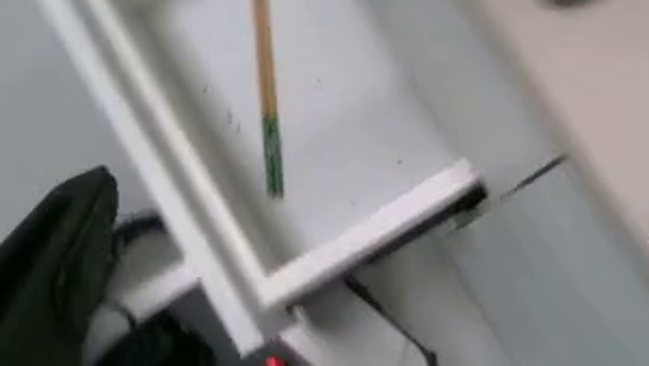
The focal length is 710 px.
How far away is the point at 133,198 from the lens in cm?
105.0

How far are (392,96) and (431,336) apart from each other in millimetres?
388

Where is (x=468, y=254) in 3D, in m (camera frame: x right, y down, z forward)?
(0.141, 0.071, 0.688)

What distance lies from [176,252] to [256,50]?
0.879 feet

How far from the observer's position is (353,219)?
0.64 meters

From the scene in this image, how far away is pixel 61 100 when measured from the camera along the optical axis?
106.7 cm

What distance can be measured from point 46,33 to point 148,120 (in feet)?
2.20

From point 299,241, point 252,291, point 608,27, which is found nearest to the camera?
point 608,27

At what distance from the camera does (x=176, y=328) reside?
0.81 m

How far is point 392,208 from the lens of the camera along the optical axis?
19.74 inches

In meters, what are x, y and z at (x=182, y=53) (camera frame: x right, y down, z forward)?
(-0.134, -0.123, 0.673)

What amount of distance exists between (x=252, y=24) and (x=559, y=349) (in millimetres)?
393

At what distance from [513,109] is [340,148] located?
0.35 meters

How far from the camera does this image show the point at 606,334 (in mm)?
351

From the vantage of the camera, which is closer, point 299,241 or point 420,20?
point 420,20

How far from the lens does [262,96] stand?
25.85 inches

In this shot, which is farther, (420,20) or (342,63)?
(342,63)

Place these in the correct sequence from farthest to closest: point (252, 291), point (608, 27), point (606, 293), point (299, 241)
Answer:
1. point (299, 241)
2. point (252, 291)
3. point (606, 293)
4. point (608, 27)

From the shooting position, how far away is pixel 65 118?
3.491ft

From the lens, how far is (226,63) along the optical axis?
66.3 centimetres

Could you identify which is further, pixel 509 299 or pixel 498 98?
pixel 509 299

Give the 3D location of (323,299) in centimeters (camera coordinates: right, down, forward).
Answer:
(-0.2, 12.8, 76.5)

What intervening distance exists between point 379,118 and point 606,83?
16.91 inches
